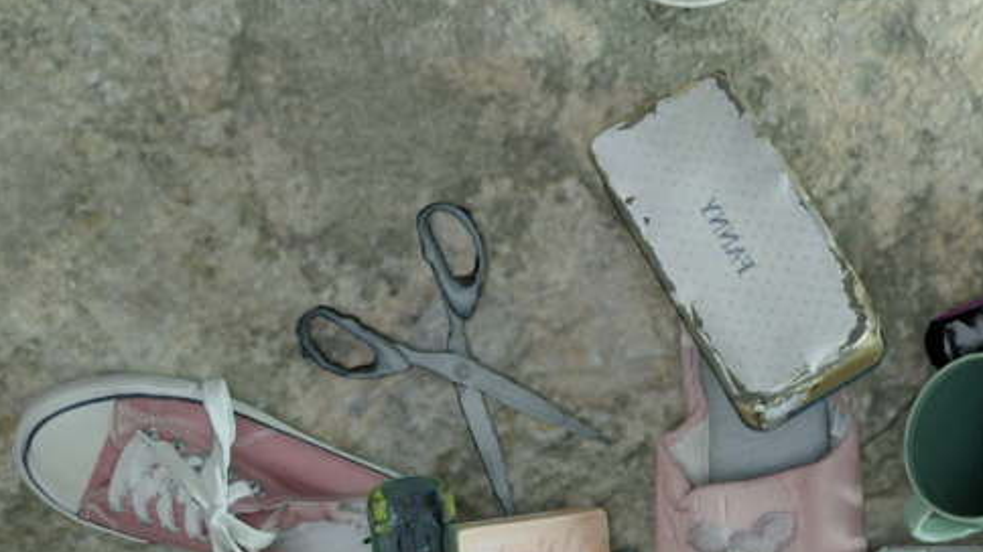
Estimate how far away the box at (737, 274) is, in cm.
92.8
